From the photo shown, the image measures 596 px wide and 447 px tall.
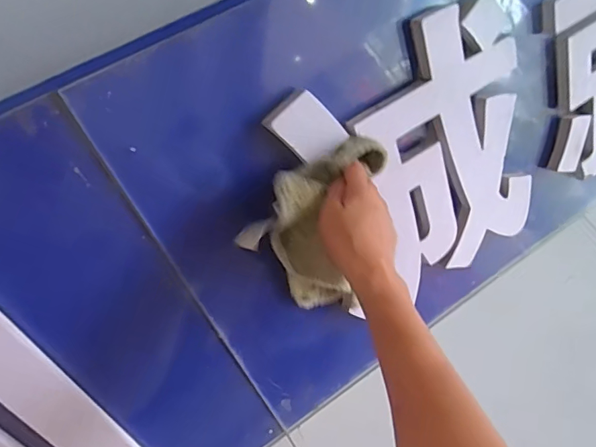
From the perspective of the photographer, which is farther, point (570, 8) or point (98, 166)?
point (570, 8)

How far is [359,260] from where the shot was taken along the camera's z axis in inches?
14.88

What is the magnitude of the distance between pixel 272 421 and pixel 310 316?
14.8cm

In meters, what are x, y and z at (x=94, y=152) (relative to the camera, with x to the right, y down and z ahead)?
(-0.172, -0.059, 0.383)

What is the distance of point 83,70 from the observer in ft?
1.192

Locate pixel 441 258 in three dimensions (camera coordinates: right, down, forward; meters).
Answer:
(0.193, 0.047, 0.599)

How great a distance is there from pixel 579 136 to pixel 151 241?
59.8 cm

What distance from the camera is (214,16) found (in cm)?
39.1

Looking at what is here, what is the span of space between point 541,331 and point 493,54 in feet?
1.598

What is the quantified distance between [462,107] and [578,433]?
54.1cm

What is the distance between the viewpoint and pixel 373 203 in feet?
1.351

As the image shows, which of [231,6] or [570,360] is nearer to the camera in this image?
[231,6]

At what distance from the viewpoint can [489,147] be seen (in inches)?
22.26

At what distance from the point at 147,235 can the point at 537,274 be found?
0.648 metres

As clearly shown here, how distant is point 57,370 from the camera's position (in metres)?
0.429

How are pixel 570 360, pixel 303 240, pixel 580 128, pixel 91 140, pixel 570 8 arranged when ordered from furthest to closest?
pixel 570 360 > pixel 580 128 > pixel 570 8 > pixel 303 240 > pixel 91 140

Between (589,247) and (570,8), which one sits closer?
(570,8)

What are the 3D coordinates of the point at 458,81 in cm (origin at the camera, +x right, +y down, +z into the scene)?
(18.2, -16.0, 50.7)

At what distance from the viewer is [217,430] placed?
55.3cm

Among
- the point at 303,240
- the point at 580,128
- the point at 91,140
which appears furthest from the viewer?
the point at 580,128

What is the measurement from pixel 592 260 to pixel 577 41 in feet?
1.117

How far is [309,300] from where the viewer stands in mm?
531

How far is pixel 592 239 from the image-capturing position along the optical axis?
710 mm
